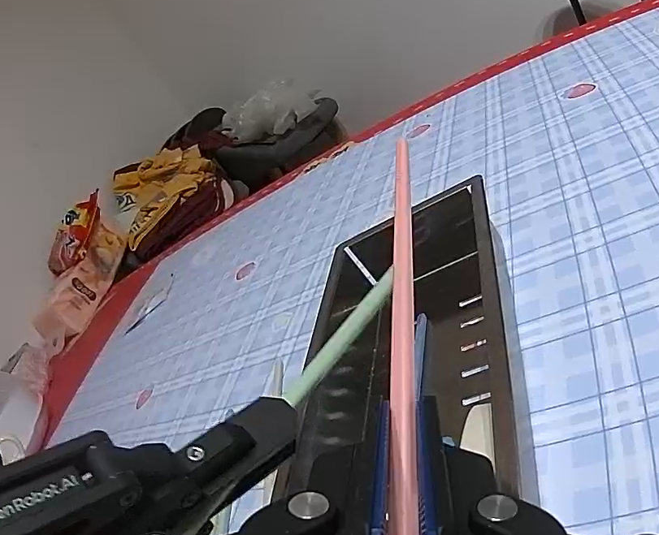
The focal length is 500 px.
(1) What's the distance from my viewpoint to the point at 421,183?
a) 27.4 centimetres
b) 57.5 centimetres
c) 39.7 centimetres
d) 18.9 centimetres
Solution: c) 39.7 centimetres
(2) Compute the depth of the point at 347,55 in camera coordinates.
a) 125.0 centimetres
b) 263.1 centimetres
c) 553.6 centimetres
Solution: a) 125.0 centimetres
(3) Given the point at 469,367 and the point at 165,71, return the one farther from the camera.
a) the point at 469,367
b) the point at 165,71
Solution: b) the point at 165,71
(4) Which is further off, the point at 563,285 or the point at 69,45?
a) the point at 69,45
b) the point at 563,285
Solution: a) the point at 69,45
(5) Tell me how far into the scene the point at 405,459 sits, measured from the camera.
a) 45.3 centimetres
b) 94.1 centimetres
c) 10.5 centimetres
d) 21.8 centimetres
Solution: c) 10.5 centimetres
